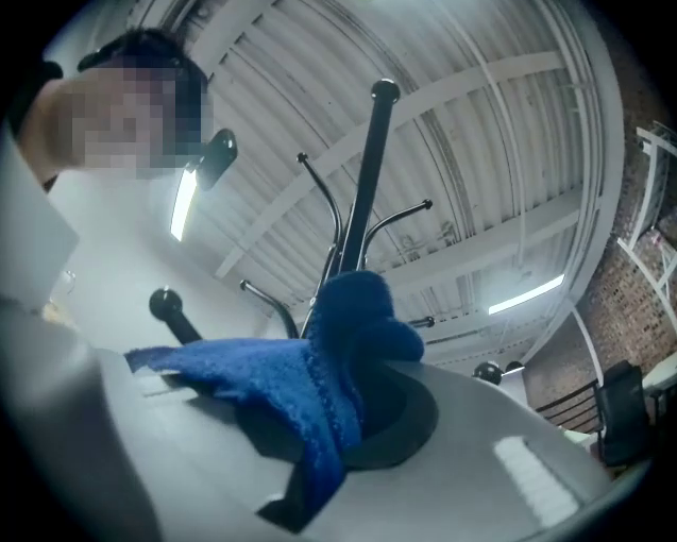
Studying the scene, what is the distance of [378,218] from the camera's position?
169.7cm

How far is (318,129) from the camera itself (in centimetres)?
113.8

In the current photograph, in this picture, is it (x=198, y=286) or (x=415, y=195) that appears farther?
(x=198, y=286)

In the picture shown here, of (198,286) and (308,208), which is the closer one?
(308,208)

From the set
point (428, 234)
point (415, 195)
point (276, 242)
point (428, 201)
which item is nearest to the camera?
point (428, 201)

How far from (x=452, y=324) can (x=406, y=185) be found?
3045 mm

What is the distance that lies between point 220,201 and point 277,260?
3.985ft

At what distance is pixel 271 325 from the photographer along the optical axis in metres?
3.213

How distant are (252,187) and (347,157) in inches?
47.77

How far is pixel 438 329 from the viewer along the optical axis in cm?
303.6

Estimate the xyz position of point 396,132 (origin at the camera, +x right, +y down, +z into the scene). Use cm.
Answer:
(49.3, -118.3, 105.7)

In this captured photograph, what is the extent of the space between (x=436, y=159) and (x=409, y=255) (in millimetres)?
1171

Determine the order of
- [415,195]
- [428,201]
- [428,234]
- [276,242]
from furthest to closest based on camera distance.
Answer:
[276,242]
[428,234]
[415,195]
[428,201]

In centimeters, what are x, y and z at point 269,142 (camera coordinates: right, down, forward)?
(-69.1, -125.8, 125.9)

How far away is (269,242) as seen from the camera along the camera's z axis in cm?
221.8

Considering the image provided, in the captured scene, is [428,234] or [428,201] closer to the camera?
[428,201]

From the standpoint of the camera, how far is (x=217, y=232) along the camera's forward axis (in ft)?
7.329

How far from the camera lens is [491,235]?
1.395m

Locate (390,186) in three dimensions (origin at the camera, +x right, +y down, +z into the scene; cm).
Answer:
(51.0, -83.2, 142.1)

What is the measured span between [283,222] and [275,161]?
29.36 inches

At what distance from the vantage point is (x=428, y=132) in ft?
3.251

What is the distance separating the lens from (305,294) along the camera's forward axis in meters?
3.060

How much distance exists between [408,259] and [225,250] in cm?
299.0
